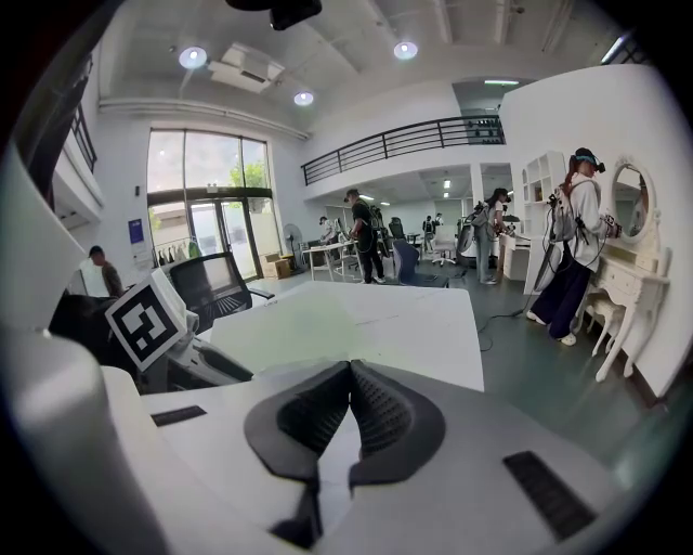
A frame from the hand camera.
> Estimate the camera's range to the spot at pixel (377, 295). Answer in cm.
~55 centimetres
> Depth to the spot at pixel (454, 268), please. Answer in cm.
~317 centimetres
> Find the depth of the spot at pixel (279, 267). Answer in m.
~4.59 metres
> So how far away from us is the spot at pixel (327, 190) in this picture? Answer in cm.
~501 centimetres
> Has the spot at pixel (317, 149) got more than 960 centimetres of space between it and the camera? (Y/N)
N
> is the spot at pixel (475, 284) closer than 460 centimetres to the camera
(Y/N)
Y
